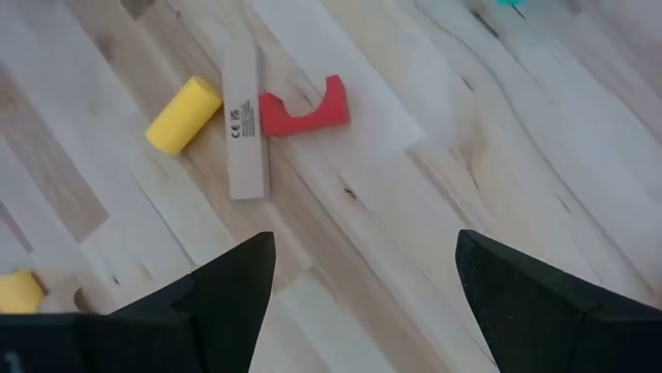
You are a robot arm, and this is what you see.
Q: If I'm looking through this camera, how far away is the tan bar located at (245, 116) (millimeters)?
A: 264 millimeters
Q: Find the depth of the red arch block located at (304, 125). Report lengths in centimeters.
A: 24 centimeters
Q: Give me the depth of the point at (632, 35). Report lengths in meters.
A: 0.23 meters
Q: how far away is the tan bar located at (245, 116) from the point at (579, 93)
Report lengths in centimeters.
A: 24 centimeters
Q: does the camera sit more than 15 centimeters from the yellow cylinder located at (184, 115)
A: yes
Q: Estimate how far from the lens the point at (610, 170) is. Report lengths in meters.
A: 0.23 meters
